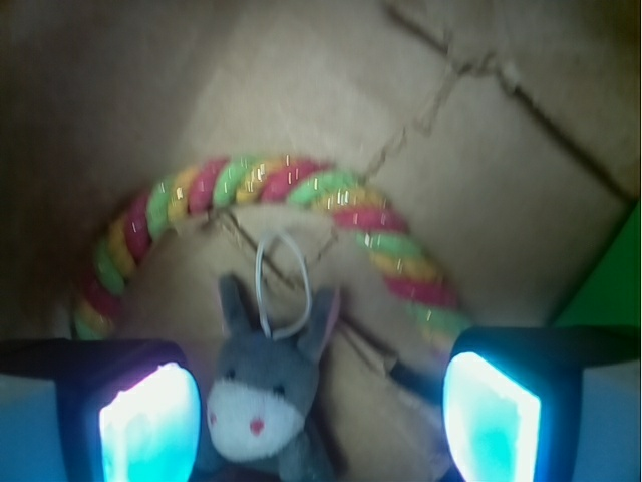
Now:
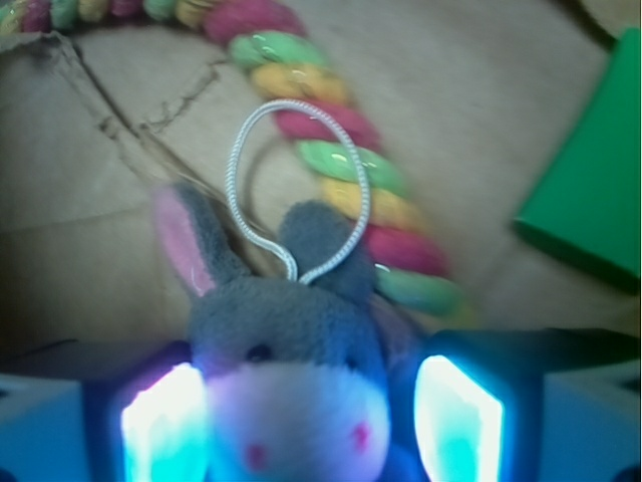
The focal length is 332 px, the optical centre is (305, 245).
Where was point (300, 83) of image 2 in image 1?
[405, 269]
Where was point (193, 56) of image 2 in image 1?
[320, 225]
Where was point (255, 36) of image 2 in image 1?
[372, 236]
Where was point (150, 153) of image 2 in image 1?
[299, 293]
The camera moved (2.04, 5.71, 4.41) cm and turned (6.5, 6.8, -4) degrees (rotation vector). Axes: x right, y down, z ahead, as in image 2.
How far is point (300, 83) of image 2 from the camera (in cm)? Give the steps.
Same point in image 1: (405, 269)
Lens distortion: small
Corrected for the turn = (405, 269) rotated by (-6.5, -6.8, 4) degrees = (361, 312)
Shift in y = 312 - 83 = 229 px
Pixels from centre = 312 - 245 = 67 px
Depth = (focal length · move down - pixels from centre · move ahead) / shift = (332 · 5.71 - 67 · 4.41) / 229 = (1895.72 - 295.47) / 229 = 1600.25 / 229 = 7.0 cm
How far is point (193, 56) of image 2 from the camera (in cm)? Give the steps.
Same point in image 1: (320, 225)
Lens distortion: too large to triangulate
Estimated depth ≈ 8.5 cm
